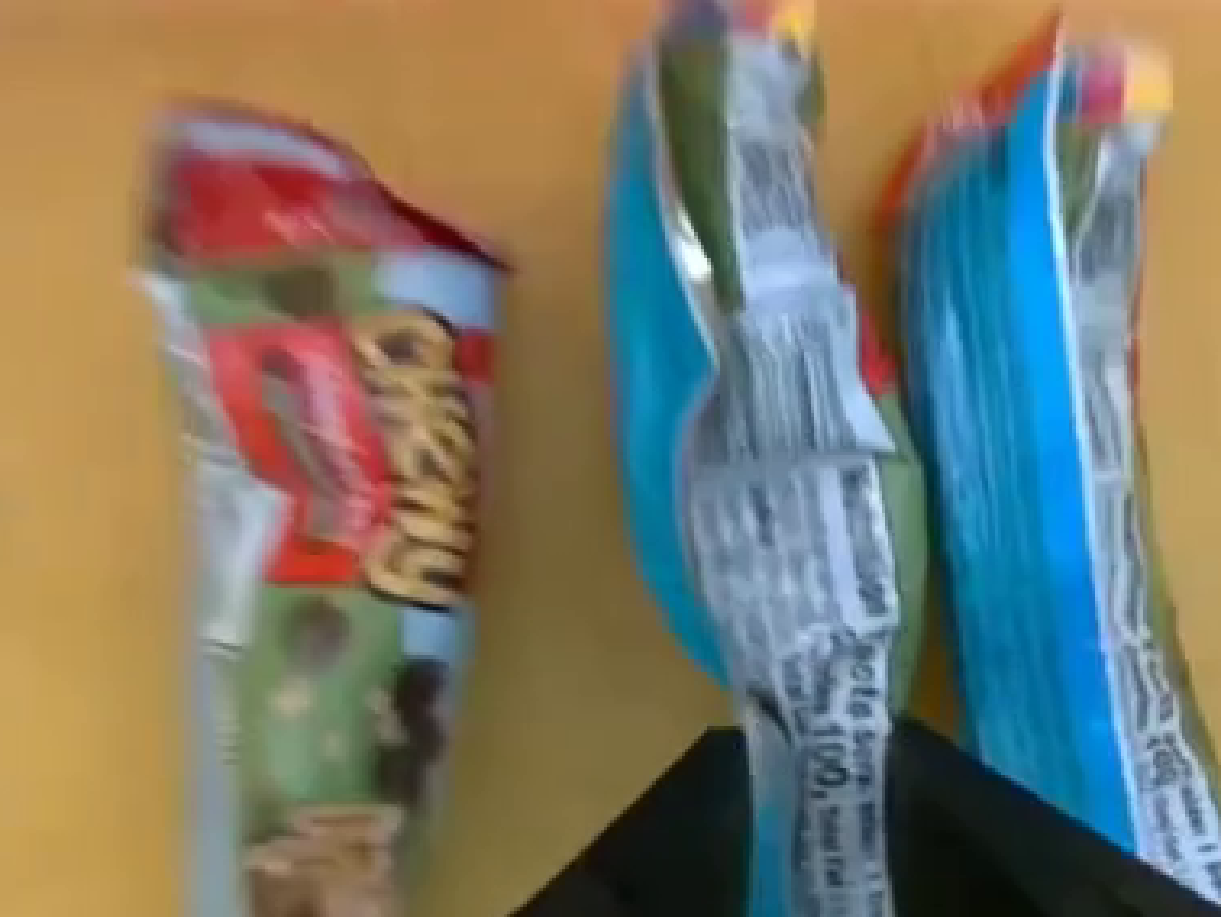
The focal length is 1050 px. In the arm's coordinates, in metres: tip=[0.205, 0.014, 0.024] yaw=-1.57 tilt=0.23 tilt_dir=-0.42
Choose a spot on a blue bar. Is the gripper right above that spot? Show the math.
Blue bar: pixel (757, 485)
Spot straight below the gripper: (813, 764)
Error right in the picture ≈ -0.008 m
Error up in the picture ≈ 0.029 m
Picture right, in the arm's axes = (cos(yaw), sin(yaw)) = (cos(-1.57), sin(-1.57)) = (0.001, -1.000)
Picture up, in the arm's axes = (-sin(yaw), cos(yaw)) = (1.000, 0.001)
Move = error right · picture right + error up · picture up = -0.008 · (0.001, -1.000) + 0.029 · (1.000, 0.001) = (0.029, 0.008) m
Target = tip + move = (0.205, 0.014) + (0.029, 0.008) = (0.234, 0.022) m
Distance to move = √(0.029² + 0.008²) = 0.030 m
Lined up (within 0.02 m)? 0.030 ≥ 0.02, so no
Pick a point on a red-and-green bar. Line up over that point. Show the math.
Red-and-green bar: pixel (321, 553)
Spot straight below the gripper: (813, 764)
Error right in the picture ≈ -0.051 m
Error up in the picture ≈ 0.022 m
Picture right, in the arm's axes = (cos(yaw), sin(yaw)) = (cos(-1.57), sin(-1.57)) = (0.001, -1.000)
Picture up, in the arm's axes = (-sin(yaw), cos(yaw)) = (1.000, 0.001)
Move = error right · picture right + error up · picture up = -0.051 · (0.001, -1.000) + 0.022 · (1.000, 0.001) = (0.022, 0.051) m
Target = tip + move = (0.205, 0.014) + (0.022, 0.051) = (0.227, 0.065) m
Distance to move = √(0.022² + 0.051²) = 0.056 m
Lined up already (within 0.02 m)? 0.056 ≥ 0.02, so no
